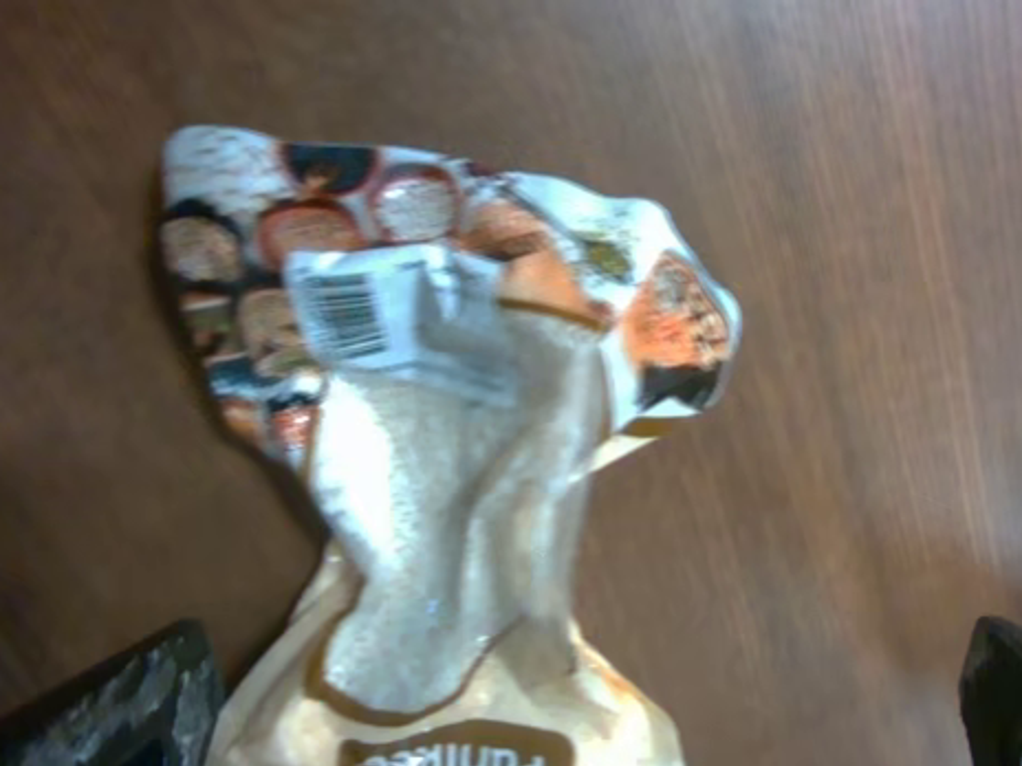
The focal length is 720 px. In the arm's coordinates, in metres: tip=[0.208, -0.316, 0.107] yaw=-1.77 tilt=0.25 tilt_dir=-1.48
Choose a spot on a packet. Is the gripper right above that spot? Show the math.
Packet: pixel (461, 320)
Spot straight below the gripper: (516, 426)
Offset right in the image ≈ -0.011 m
Offset up in the image ≈ 0.026 m
Image right, in the arm's axes = (cos(yaw), sin(yaw)) = (cos(-1.77), sin(-1.77)) = (-0.198, -0.980)
Image up, in the arm's axes = (-sin(yaw), cos(yaw)) = (0.980, -0.198)
Move = offset right × image right + offset up × image up = -0.011 × (-0.198, -0.980) + 0.026 × (0.980, -0.198) = (0.028, 0.006) m
New position = tip + move = (0.208, -0.316) + (0.028, 0.006) = (0.236, -0.310) m
Distance to move = √(0.028² + 0.006²) = 0.029 m
Lined up (within 0.02 m)? 0.029 ≥ 0.02, so no
